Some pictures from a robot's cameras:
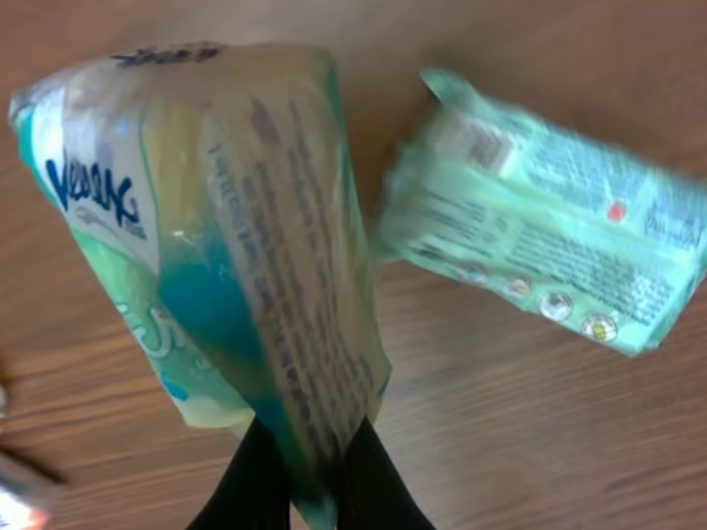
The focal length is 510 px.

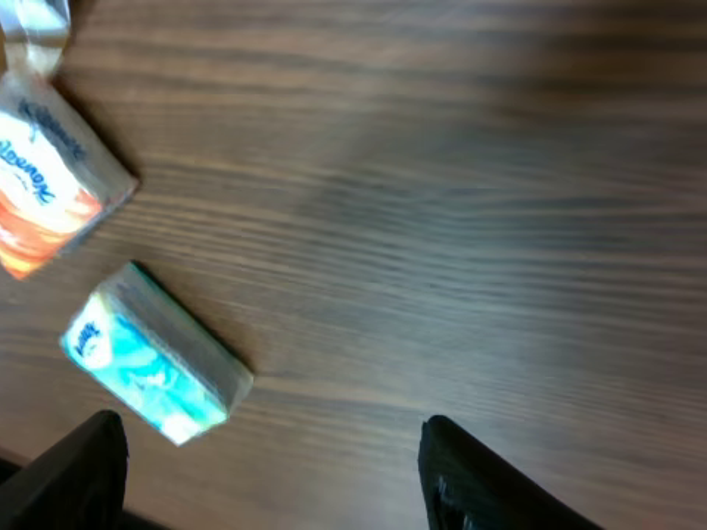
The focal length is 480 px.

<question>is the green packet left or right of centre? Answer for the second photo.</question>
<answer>left</answer>
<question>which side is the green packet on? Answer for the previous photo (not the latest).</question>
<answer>right</answer>
